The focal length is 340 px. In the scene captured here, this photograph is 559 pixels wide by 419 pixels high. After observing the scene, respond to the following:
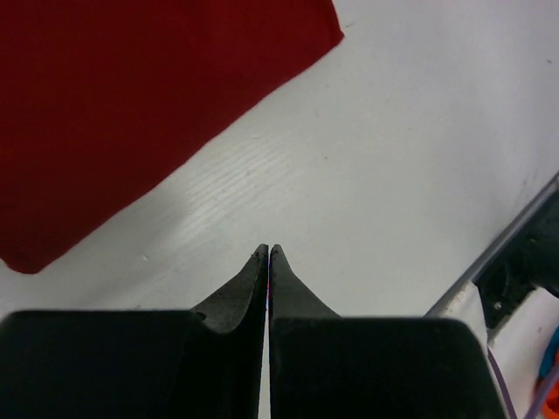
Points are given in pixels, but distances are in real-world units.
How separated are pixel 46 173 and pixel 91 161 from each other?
1.8 centimetres

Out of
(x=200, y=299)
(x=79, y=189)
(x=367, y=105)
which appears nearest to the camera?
(x=79, y=189)

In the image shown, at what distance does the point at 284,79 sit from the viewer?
8.30 inches

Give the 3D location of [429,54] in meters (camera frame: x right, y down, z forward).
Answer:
(0.120, -0.132, 0.282)

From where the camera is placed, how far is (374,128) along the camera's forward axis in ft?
0.860

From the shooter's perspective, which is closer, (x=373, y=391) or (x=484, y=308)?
(x=373, y=391)

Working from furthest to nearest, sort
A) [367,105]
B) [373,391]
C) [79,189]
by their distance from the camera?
[367,105]
[79,189]
[373,391]

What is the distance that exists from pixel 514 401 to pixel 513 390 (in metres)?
0.021

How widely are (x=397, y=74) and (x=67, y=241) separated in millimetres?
252

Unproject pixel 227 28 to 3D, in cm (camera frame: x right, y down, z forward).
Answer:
(-3.0, -9.6, 17.7)

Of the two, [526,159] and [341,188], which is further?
[526,159]

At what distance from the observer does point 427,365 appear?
3.5 cm

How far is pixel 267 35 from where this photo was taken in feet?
0.623

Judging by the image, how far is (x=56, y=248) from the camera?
0.163 m

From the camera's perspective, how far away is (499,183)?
14.64 inches

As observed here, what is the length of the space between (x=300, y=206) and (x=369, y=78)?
11.0 cm

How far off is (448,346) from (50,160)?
0.167 metres

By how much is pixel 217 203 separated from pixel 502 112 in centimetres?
32.3

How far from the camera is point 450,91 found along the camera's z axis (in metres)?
0.303

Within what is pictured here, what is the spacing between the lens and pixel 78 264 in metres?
0.171

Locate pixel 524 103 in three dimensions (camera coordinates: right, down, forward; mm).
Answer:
(266, -121, 373)

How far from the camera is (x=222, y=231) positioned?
20.9 centimetres

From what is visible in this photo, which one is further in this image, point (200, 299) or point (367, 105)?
point (367, 105)
